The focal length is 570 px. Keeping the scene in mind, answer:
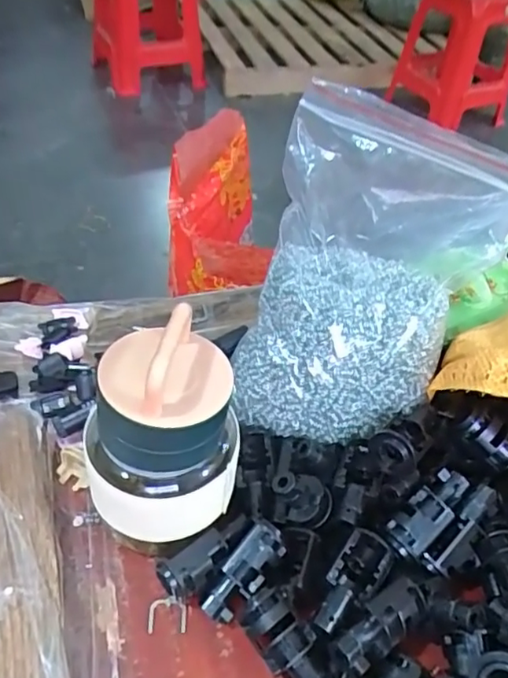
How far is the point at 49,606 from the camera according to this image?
0.278m

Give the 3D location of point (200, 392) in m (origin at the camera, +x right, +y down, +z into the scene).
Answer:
(-0.024, 0.024, 0.257)

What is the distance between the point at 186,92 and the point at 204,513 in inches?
89.49

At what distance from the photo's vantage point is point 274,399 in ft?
1.086

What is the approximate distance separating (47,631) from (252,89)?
277.7cm

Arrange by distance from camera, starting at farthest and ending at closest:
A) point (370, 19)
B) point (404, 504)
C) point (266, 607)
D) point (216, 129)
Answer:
point (370, 19) → point (216, 129) → point (404, 504) → point (266, 607)

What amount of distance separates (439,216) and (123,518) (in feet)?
0.825

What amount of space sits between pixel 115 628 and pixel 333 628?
0.358 feet

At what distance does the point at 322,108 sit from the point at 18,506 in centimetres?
26.7

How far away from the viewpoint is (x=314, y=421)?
1.090ft

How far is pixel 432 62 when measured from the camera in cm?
219.2

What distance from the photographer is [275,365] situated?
328 mm

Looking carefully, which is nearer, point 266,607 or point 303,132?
point 266,607

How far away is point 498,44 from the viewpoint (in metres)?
2.193

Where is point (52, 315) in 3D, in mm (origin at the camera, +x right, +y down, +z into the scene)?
(-140, -17, 404)

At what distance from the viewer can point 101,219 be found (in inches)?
68.87

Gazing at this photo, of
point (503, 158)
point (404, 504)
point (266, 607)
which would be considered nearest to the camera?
point (266, 607)

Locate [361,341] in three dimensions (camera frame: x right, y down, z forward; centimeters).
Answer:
(5.9, 0.2, 31.3)

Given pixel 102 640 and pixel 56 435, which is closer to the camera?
pixel 102 640

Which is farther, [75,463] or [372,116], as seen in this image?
[75,463]

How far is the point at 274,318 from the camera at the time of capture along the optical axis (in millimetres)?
337

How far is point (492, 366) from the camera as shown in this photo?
0.295m

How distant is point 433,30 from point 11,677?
90.58 inches
